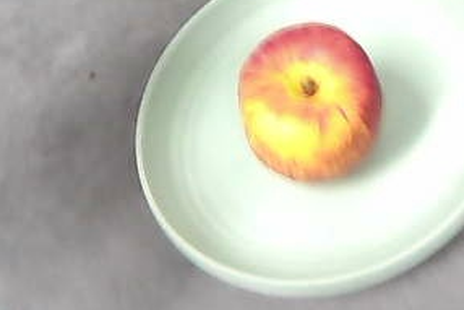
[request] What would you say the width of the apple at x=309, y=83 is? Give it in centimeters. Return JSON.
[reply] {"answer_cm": 6.6}
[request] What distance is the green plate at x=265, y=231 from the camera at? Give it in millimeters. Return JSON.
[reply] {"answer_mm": 385}
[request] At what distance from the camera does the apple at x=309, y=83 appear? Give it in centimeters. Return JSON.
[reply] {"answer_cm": 33.9}
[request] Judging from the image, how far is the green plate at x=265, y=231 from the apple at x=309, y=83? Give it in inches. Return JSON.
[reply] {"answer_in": 3.3}
